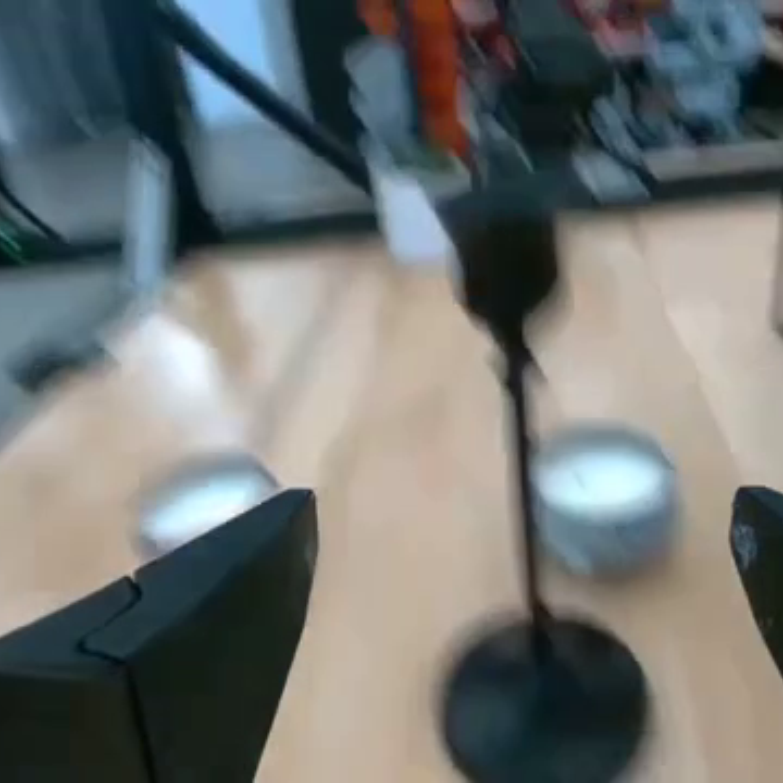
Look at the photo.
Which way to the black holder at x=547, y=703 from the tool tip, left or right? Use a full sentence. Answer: For alignment with the black holder at x=547, y=703, the direction of travel is right.
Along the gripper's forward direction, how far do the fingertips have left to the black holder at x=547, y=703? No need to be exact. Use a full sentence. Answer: Looking down the gripper's axis, the fingertips are behind the black holder at x=547, y=703 by 8 cm.
